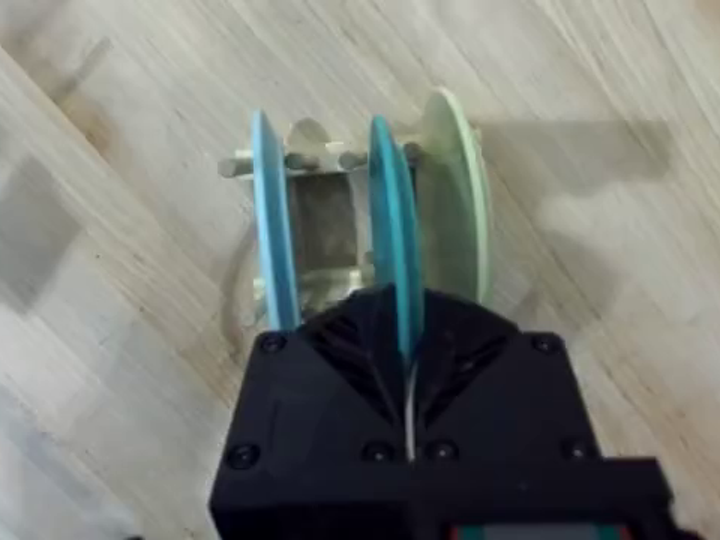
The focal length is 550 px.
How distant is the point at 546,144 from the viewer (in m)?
0.285

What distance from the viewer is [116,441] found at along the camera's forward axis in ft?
1.111

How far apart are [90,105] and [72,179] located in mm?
41

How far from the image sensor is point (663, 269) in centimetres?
29.2

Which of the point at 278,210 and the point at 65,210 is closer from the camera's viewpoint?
the point at 278,210

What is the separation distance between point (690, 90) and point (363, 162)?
0.577ft

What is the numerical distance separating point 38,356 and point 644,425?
35.4cm

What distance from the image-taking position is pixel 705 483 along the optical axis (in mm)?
315

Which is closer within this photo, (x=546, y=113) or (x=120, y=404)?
(x=546, y=113)

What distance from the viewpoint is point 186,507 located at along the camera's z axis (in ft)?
1.128

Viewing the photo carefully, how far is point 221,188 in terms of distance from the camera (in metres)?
0.304

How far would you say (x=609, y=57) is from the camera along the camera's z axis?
0.274 m

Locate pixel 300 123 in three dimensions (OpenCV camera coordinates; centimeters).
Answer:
(-3.1, -7.8, 29.4)

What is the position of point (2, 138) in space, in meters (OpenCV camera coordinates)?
(-0.191, -0.071, 0.309)

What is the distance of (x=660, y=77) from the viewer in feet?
0.897

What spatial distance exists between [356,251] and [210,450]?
0.149 m

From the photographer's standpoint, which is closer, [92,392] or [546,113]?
[546,113]

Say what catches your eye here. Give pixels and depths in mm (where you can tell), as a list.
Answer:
- yellow-green plate (453,179)
- turquoise plate (393,210): 179 mm
- blue plate (267,225): 182 mm
